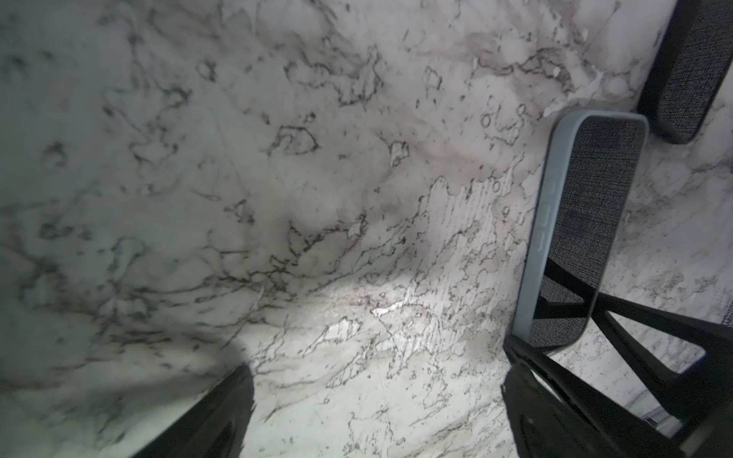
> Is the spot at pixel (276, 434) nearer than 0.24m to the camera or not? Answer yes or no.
Yes
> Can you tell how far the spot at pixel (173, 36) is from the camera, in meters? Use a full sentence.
Relative to the camera, the spot at pixel (173, 36) sits at a depth of 0.066m.
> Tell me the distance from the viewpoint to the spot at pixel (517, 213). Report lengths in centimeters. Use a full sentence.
In camera coordinates, the spot at pixel (517, 213) has a depth of 14.1cm.
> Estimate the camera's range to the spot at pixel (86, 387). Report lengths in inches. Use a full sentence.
From the lens, the spot at pixel (86, 387) is about 3.1in away.
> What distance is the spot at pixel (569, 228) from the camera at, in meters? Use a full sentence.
The spot at pixel (569, 228) sits 0.149m from the camera.
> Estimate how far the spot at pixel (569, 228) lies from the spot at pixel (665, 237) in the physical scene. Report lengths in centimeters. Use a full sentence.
Taking depth into account, the spot at pixel (665, 237) and the spot at pixel (569, 228) are 18.4cm apart.
